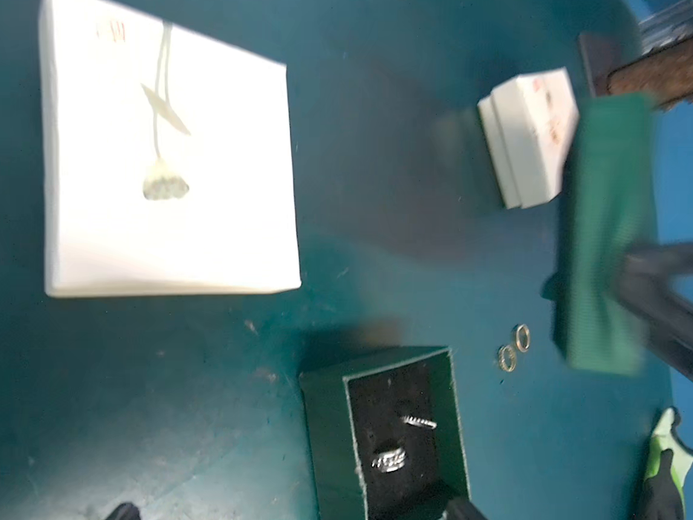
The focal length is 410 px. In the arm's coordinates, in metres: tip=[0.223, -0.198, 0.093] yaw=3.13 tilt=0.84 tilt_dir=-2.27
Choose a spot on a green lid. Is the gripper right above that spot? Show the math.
Green lid: at (600, 236)
Going straight down, the gripper lands at: (174, 429)
Gap right in the image ≈ 0.091 m
Gap up in the image ≈ 0.063 m
Image right, in the arm's axes = (cos(yaw), sin(yaw)) = (cos(3.13), sin(3.13)) = (-1.000, 0.012)
Image up, in the arm's axes = (-sin(yaw), cos(yaw)) = (-0.012, -1.000)
Move = gap right × image right + gap up × image up = 0.091 × (-1.000, 0.012) + 0.063 × (-0.012, -1.000) = (-0.092, -0.062) m
Goal = tip + move = (0.223, -0.198) + (-0.092, -0.062) = (0.131, -0.260) m
Distance to move = √((-0.092)² + (-0.062)²) = 0.111 m
Lined up (within 0.02 m)? 0.111 ≥ 0.02, so no
